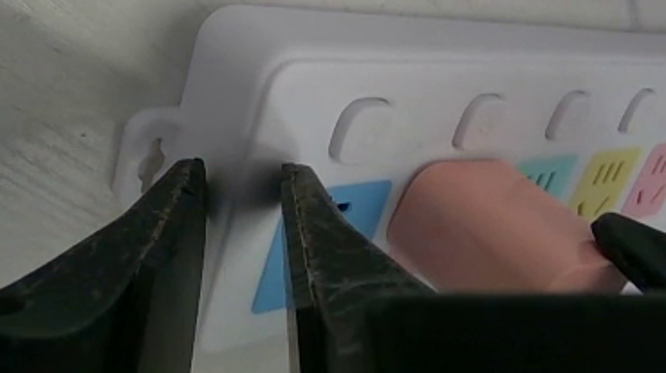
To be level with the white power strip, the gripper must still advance 2.2 in.
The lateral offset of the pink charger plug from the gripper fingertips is 2.1 in to the right.
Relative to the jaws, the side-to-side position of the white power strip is 4.6 in to the right.
